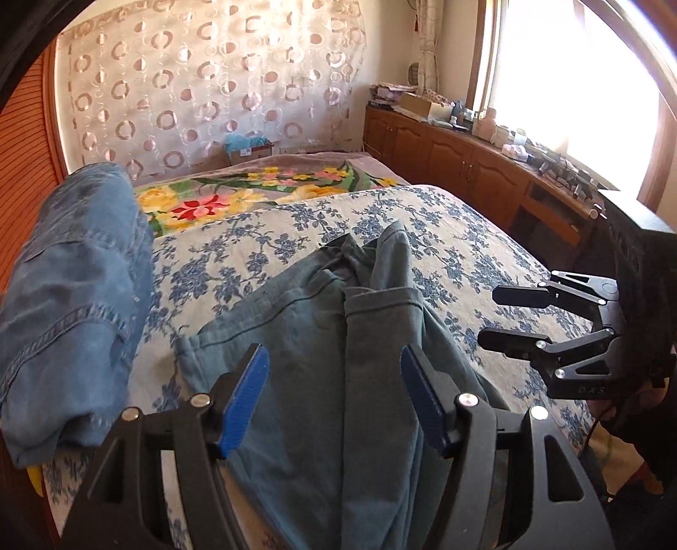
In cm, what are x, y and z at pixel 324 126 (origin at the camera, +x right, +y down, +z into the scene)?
(-9.7, -123.7, 182.6)

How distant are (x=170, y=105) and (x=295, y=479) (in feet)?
6.658

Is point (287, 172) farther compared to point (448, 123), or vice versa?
point (448, 123)

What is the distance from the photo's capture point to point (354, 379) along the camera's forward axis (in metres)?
0.175

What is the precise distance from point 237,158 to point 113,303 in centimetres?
176.1

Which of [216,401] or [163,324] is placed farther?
[163,324]

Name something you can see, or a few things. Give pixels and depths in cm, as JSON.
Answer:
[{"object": "pants", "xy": [322, 339], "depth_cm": 20.0}]

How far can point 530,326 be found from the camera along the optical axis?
23.5 cm

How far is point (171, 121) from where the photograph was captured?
1.277m

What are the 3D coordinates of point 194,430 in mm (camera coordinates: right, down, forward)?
(-40, 43, 57)

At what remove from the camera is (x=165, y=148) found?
4.536ft

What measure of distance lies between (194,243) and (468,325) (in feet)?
1.081

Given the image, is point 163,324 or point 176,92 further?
point 176,92

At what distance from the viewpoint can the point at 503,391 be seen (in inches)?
7.08

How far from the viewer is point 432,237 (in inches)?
13.34

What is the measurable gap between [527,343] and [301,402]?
0.158 metres

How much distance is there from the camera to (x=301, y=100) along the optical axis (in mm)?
1615

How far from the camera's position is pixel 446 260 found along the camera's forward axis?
30.3 cm
